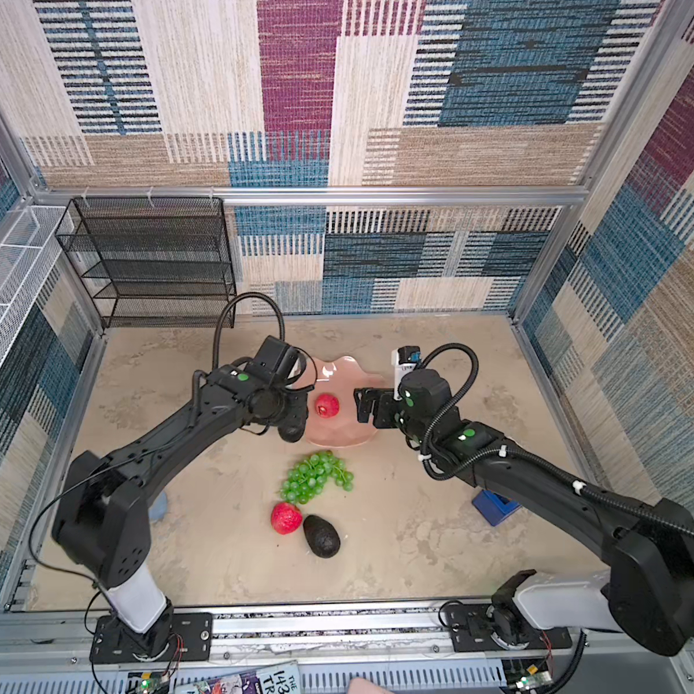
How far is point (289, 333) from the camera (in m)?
1.205
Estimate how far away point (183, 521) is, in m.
0.884
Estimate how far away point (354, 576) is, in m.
0.811
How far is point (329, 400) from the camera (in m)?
0.996
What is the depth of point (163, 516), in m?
0.881
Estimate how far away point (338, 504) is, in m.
0.907
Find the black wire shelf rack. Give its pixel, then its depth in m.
(141, 267), 1.141 m
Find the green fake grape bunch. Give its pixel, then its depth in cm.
(308, 476), 89.0 cm
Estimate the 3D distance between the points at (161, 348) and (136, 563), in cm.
75.3
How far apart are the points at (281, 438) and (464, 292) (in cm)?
71.6
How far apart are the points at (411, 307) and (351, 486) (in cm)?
58.6
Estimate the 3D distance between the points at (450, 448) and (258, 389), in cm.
28.1
